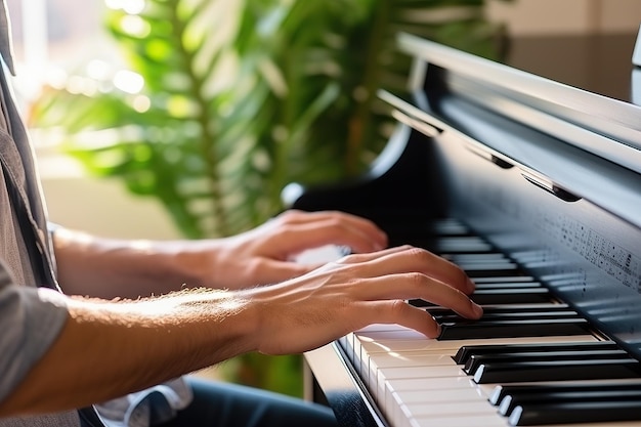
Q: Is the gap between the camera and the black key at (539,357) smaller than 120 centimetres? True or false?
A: True
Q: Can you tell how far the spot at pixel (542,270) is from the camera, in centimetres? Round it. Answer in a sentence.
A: The spot at pixel (542,270) appears at a camera distance of 100 centimetres.
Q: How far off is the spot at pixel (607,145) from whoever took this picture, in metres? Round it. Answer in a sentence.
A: Measured from the camera, the spot at pixel (607,145) is 0.91 metres away.
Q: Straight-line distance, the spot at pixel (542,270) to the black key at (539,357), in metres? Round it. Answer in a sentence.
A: The spot at pixel (542,270) and the black key at (539,357) sit about 0.15 metres from each other.
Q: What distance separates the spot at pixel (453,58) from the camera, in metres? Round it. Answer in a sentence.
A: The spot at pixel (453,58) lies at roughly 1.12 metres from the camera.
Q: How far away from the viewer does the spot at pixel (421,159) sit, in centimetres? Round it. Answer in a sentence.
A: The spot at pixel (421,159) has a depth from the camera of 124 centimetres.
